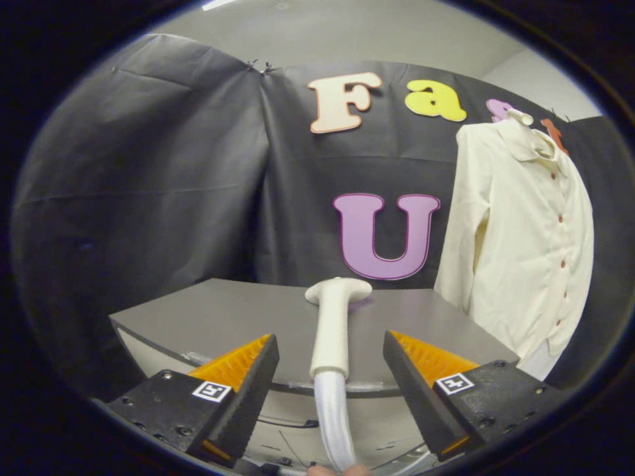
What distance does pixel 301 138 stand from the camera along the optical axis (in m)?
0.642

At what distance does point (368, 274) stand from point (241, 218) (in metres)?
0.413

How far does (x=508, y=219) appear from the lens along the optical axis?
0.802 feet

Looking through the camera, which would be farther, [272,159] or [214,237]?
[272,159]

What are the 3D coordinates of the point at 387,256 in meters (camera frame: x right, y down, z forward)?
(0.207, 0.063, 0.618)

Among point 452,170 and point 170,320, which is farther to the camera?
point 452,170

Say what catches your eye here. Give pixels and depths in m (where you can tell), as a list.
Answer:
- grey table (221, 314): 0.300 m
- garment steamer (334, 323)
- cream shirt (519, 244)

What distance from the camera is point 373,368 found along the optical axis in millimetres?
167

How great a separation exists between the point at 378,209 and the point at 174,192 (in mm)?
551

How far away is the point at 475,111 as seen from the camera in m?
0.511

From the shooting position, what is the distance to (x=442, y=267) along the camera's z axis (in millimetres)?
345

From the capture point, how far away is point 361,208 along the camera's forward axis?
2.046 feet

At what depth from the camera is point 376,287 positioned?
637mm

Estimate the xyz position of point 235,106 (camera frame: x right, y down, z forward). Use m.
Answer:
(-0.274, -0.492, 0.545)

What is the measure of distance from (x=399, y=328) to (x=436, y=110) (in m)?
0.776

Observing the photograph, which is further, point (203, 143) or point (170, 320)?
point (203, 143)

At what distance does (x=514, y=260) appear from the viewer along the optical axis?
0.236 meters

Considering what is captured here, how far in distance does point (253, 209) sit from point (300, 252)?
0.676 feet
